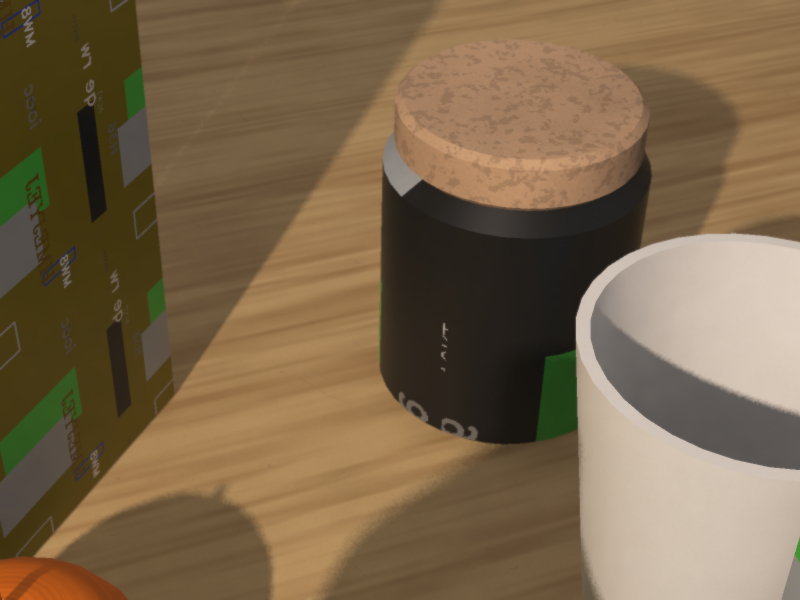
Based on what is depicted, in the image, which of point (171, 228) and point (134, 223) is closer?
point (134, 223)

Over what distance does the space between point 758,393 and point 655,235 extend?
0.517ft

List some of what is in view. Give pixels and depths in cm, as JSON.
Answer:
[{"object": "jar", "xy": [503, 230], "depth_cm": 34.8}]

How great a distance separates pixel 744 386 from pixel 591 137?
2.82 inches

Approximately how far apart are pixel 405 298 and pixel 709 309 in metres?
0.090

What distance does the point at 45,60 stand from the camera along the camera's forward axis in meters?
0.307

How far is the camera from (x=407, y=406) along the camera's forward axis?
1.309 ft

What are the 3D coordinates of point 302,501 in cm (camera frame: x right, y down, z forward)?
(-2.6, 5.5, 37.9)

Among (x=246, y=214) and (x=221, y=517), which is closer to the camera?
(x=221, y=517)

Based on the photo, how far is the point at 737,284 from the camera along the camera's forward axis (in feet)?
1.045

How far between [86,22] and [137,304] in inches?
3.41

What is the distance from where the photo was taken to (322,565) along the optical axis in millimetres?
362

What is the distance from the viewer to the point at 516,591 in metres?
0.356

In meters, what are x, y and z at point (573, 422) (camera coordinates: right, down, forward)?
(0.049, 0.034, 0.393)

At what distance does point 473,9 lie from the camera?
617 mm

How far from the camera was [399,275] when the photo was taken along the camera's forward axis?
0.376 meters

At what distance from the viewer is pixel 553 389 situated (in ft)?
1.248

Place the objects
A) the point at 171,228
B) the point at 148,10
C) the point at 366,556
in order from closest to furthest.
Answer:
the point at 366,556, the point at 171,228, the point at 148,10
